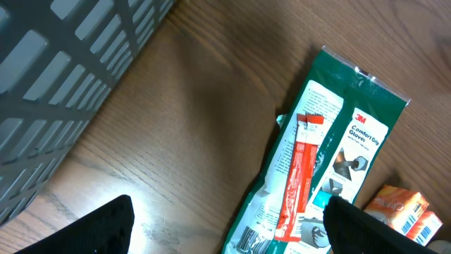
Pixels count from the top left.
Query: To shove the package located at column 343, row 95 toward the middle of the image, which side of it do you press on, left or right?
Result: right
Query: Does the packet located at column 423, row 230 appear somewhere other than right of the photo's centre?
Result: no
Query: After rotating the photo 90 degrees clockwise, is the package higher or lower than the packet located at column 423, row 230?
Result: higher
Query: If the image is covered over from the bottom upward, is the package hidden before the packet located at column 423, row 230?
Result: no
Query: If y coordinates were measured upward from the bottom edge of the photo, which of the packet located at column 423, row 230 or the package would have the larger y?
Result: the package
